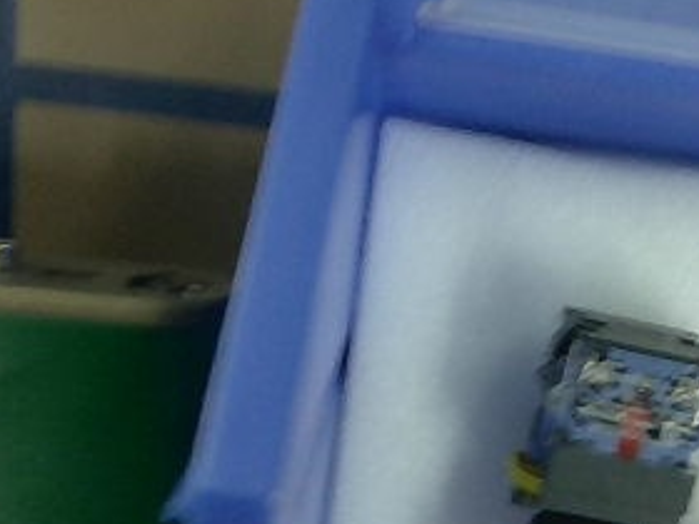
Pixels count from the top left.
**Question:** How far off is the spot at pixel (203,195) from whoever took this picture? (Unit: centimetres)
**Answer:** 31.8 centimetres

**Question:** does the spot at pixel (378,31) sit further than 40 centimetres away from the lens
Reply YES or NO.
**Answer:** NO

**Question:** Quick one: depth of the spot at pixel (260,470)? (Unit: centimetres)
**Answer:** 19.3 centimetres

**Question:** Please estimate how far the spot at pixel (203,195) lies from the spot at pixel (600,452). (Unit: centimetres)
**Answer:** 12.8 centimetres

